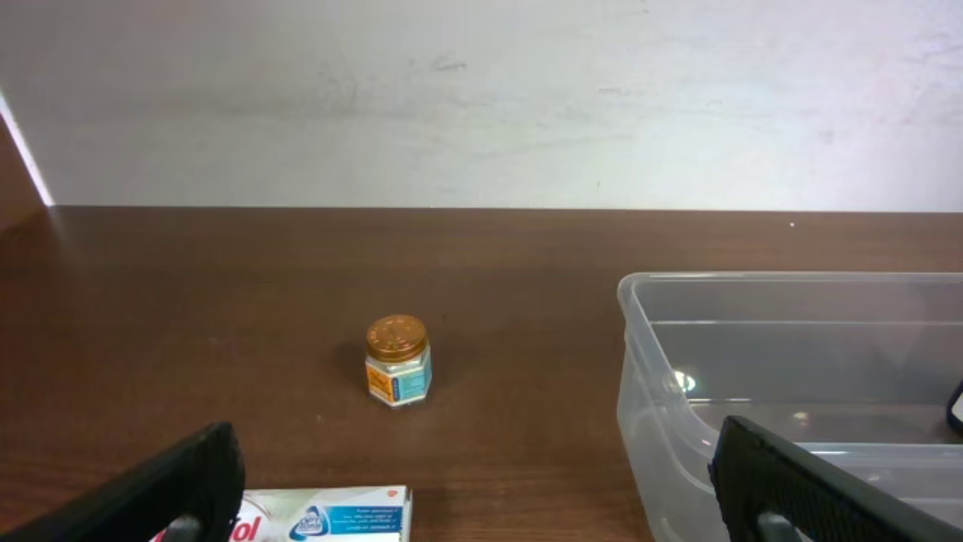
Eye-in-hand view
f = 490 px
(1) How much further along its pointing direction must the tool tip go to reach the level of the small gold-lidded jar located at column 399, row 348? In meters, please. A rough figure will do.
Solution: 0.19
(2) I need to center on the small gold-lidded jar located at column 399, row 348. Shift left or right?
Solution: left
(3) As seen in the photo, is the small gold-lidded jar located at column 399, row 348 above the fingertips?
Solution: yes
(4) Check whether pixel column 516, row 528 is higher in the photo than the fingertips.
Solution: no
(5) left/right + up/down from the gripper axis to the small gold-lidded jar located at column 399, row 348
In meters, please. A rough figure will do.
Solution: left by 0.05 / down by 0.11
